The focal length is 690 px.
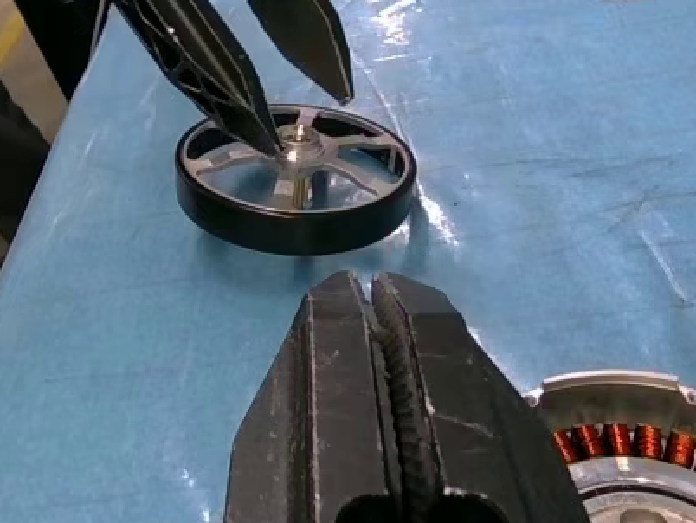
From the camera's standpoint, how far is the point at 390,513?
0.062 metres

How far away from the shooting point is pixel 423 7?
1.134 ft

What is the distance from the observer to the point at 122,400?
0.213 meters

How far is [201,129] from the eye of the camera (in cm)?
24.8

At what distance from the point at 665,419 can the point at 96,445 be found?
0.154m

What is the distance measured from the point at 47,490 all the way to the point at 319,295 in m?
0.151

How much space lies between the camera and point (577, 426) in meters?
0.157

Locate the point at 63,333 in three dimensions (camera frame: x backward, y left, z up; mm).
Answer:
(-238, 102, -26)

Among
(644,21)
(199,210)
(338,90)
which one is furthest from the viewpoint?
(644,21)

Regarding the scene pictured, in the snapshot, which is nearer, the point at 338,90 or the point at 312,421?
the point at 312,421

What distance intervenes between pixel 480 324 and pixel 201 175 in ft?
0.335

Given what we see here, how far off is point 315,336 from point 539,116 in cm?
22.0

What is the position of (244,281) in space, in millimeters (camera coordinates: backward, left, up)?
(-240, 37, -7)

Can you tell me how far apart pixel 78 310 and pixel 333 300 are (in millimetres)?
186

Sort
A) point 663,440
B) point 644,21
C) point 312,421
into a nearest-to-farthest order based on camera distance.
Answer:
point 312,421 < point 663,440 < point 644,21

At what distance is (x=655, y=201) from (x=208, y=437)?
0.162m

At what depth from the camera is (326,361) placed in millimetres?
74

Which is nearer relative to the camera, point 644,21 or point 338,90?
point 338,90

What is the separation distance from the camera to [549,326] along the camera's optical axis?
0.207 metres

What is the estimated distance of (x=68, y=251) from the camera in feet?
0.876

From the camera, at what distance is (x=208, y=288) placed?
241 millimetres

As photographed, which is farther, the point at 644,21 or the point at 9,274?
the point at 644,21

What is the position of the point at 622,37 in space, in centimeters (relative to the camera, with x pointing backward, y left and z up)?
(-30.2, -11.8, 9.7)
